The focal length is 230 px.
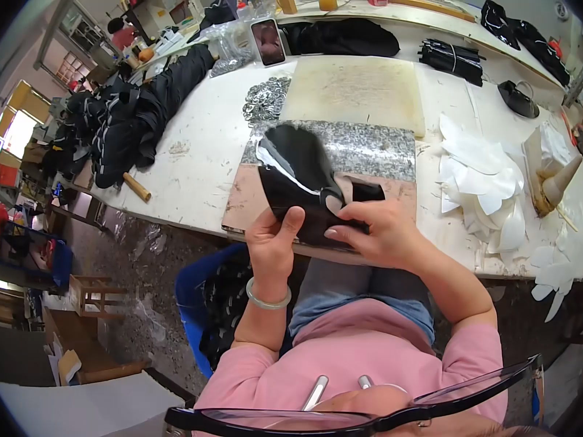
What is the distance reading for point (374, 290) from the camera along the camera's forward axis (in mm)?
489

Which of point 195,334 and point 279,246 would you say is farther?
point 195,334

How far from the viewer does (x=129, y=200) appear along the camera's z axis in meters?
0.616

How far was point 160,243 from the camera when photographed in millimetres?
1418

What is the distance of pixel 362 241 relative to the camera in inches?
9.88

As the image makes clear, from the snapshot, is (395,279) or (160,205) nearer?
(395,279)

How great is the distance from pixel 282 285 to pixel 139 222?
181.0 centimetres

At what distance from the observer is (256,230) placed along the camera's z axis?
269 mm

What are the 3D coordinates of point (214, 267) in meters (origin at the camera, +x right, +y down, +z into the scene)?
(-0.370, 0.235, 1.016)

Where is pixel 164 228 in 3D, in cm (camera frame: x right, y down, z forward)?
(-91.7, 7.4, 143.8)

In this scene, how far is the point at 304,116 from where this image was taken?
1.597 feet

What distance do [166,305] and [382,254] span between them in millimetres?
1540

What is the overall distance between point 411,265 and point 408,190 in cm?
20.5

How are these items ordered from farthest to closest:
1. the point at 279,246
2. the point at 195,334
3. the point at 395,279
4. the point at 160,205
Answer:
the point at 195,334, the point at 160,205, the point at 395,279, the point at 279,246

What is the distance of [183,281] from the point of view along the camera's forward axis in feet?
3.333

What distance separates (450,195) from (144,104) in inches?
36.05

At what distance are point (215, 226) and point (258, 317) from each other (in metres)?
0.256

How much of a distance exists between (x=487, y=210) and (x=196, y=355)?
3.952 ft

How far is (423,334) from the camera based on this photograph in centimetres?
35.8

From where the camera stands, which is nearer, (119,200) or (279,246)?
(279,246)

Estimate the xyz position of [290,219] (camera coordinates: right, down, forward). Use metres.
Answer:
(-0.001, 0.001, 0.255)

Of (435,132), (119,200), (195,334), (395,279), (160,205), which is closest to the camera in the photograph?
(435,132)

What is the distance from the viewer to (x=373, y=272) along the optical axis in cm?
49.2
